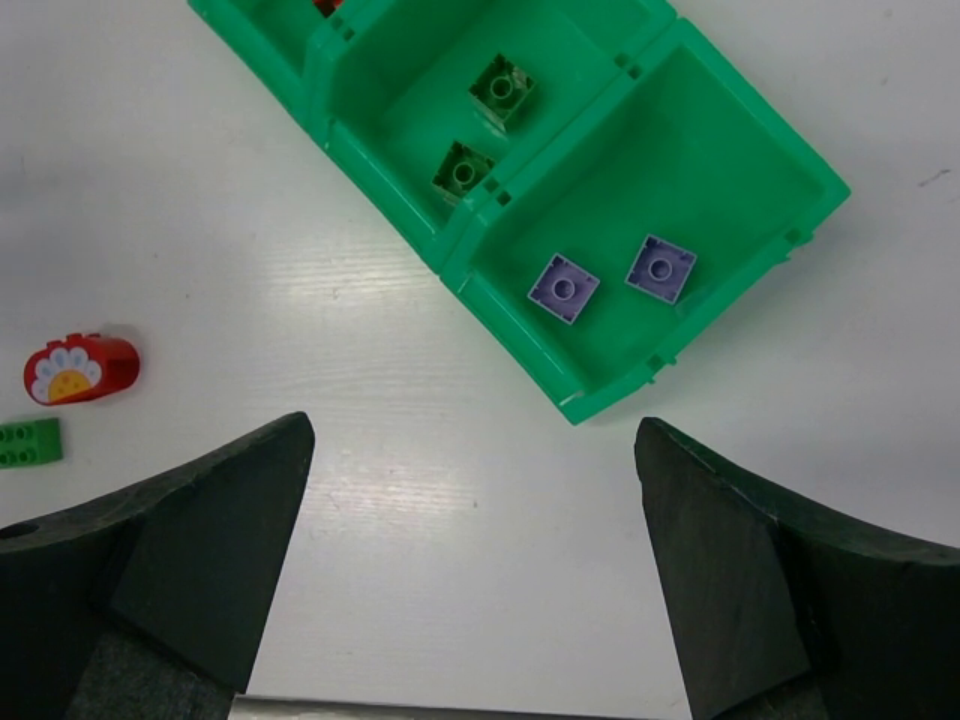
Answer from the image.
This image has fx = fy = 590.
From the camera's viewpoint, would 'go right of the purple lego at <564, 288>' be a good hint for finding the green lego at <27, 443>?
no
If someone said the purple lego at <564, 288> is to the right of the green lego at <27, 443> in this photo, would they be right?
yes
